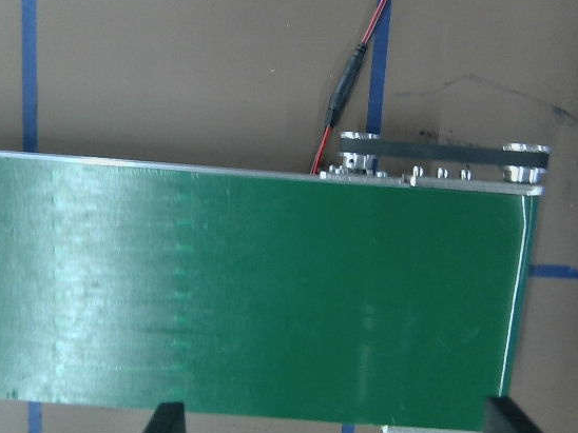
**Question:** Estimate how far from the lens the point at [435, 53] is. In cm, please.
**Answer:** 33.9

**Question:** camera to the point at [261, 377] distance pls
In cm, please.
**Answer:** 29.8

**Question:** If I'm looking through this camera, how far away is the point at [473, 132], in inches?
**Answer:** 13.6

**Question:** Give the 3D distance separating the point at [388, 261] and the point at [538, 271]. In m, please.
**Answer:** 0.145

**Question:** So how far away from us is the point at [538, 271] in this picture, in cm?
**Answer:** 35.9

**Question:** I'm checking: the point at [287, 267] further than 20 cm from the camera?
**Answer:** yes

